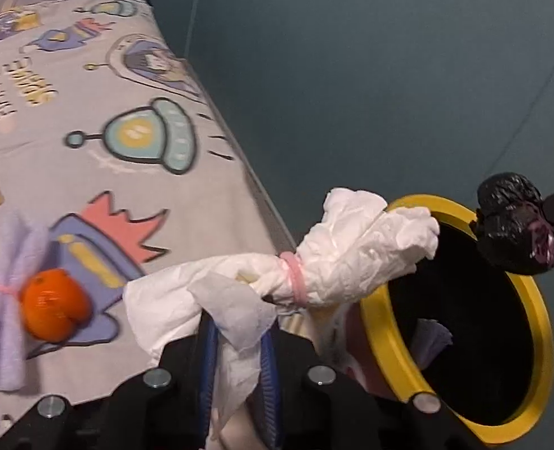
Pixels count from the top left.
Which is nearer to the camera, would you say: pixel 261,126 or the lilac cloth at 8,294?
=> lilac cloth at 8,294
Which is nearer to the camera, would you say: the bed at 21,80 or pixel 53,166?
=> pixel 53,166
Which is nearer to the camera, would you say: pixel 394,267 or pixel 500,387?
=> pixel 394,267
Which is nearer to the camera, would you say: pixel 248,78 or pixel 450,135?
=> pixel 450,135
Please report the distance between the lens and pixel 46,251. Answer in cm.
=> 24.0
